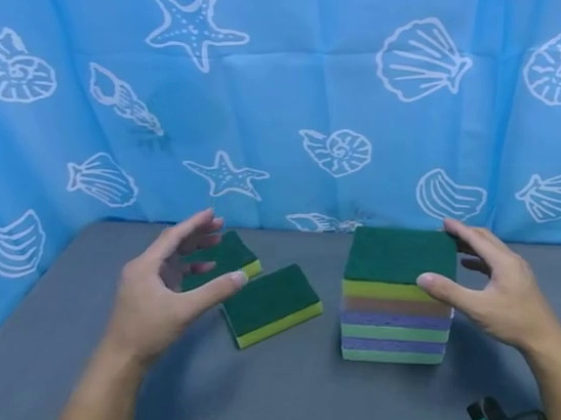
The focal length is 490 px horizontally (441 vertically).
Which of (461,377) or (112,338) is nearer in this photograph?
(112,338)

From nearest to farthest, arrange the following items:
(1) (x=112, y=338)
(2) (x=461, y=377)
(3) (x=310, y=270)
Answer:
(1) (x=112, y=338), (2) (x=461, y=377), (3) (x=310, y=270)

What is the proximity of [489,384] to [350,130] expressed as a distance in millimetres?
347

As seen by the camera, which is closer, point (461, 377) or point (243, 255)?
point (461, 377)

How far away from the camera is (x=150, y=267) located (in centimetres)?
41.2

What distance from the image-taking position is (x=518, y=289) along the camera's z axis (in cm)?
36.2

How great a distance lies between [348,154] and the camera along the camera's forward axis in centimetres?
58.6

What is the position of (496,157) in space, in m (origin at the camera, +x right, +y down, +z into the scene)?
(0.250, -0.069, 0.533)

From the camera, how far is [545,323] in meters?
0.350

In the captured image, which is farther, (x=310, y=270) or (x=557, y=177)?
(x=310, y=270)

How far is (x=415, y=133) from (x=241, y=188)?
248 mm

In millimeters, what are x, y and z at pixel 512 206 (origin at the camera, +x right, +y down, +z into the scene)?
(290, -5, 573)

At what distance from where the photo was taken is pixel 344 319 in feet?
1.572

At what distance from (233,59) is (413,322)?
0.350 meters

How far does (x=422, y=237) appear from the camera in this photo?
1.443ft

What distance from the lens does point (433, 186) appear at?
58.2 cm

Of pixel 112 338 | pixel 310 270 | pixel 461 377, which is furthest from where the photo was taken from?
pixel 310 270

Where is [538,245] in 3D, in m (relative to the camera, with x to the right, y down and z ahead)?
(0.351, 0.056, 0.615)

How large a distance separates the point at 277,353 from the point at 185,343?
0.334ft

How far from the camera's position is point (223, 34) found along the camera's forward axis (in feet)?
1.676

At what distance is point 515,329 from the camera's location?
1.159 feet

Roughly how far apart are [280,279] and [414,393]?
0.209m

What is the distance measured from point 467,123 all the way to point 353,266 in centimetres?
22.8
